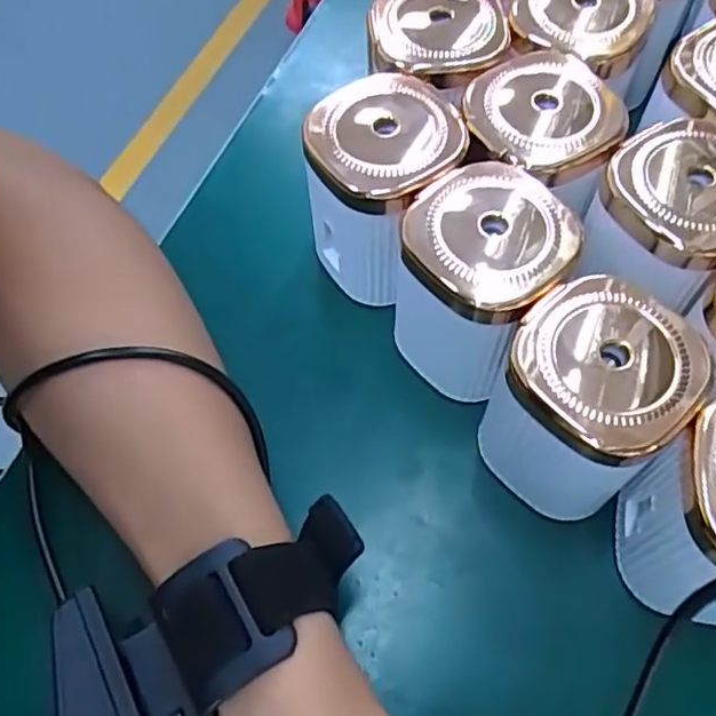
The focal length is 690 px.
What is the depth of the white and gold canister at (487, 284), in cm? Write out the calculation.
Edges: (529, 173), (408, 363)
Real size ≈ 8.3 cm
Size in pixels = √((529 − 408)² + (363 − 173)²) = 225 px
Distance from the camera = focal length × real size ÷ size in pixels = 690 × 8.3 ÷ 225 = 25.5 cm
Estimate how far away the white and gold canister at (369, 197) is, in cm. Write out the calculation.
Edges: (381, 73), (381, 307)
Real size ≈ 9.3 cm
Size in pixels = 307 − 73 = 234 px
Distance from the camera = focal length × real size ÷ size in pixels = 690 × 9.3 ÷ 234 = 27.4 cm
